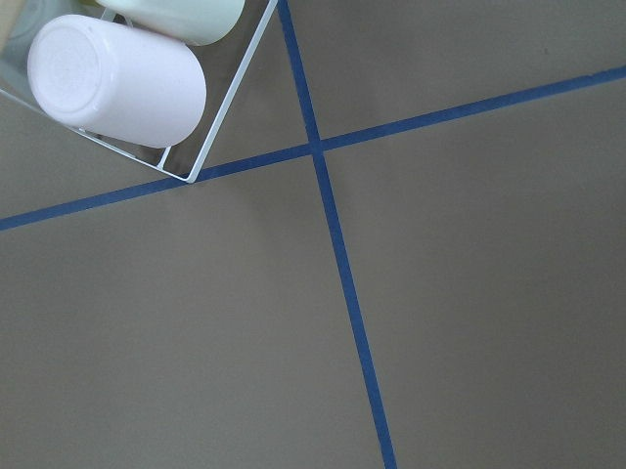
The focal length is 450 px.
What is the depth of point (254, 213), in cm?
39.2
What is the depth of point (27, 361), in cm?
40.2
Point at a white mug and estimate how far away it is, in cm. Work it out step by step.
Position in the image: (120, 82)
Endpoints: (103, 134), (129, 28)
Size in the image = √((129 - 103)² + (134 - 28)²) = 109 px
Physical size ≈ 6.1 cm
Depth = focal length · physical size / size in the image = 450 · 6.1 / 109 = 25.2 cm
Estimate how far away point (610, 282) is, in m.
0.370
